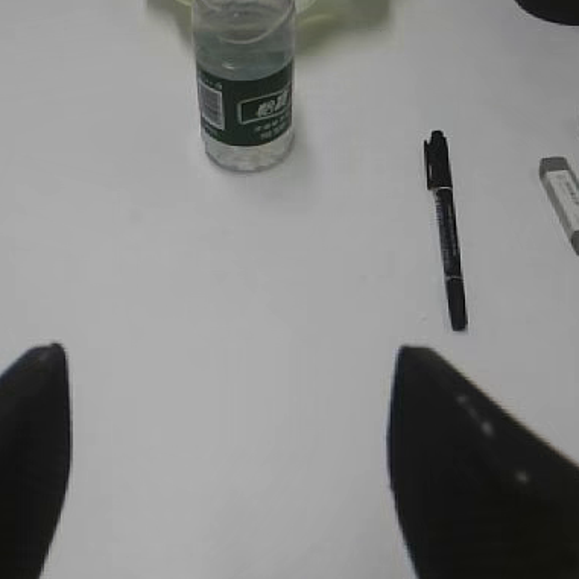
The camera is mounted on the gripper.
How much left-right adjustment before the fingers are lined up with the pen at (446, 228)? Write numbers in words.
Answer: Five inches to the right
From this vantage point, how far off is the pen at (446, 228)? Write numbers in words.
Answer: Seventeen inches
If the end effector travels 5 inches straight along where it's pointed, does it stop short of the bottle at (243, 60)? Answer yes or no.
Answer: Yes
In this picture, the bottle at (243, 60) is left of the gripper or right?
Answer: Right
